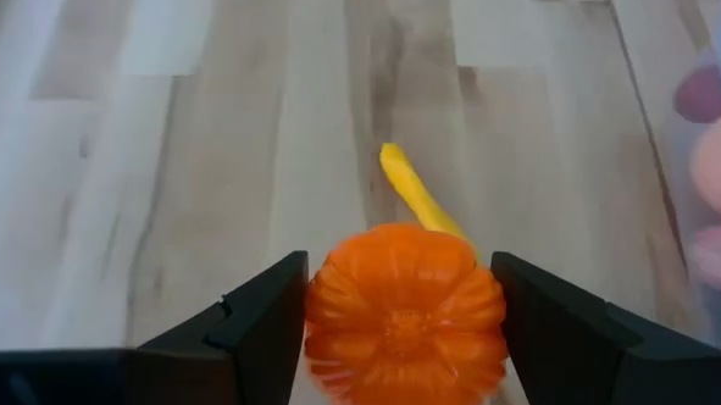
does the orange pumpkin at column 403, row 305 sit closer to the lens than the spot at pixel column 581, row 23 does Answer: yes
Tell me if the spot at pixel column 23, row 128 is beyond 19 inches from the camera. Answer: no
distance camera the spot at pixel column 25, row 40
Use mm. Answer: 215 millimetres
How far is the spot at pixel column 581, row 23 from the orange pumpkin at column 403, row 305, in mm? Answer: 198 millimetres
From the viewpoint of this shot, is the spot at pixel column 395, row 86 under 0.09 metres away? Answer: no
